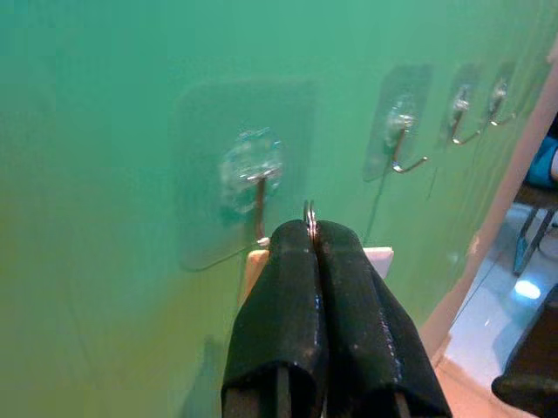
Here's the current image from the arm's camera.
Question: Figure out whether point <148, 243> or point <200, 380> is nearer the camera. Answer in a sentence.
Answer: Point <148, 243> is closest.

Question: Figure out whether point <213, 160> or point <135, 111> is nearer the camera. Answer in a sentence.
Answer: Point <135, 111> is closest.

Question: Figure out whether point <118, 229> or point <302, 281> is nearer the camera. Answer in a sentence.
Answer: Point <302, 281> is closest.

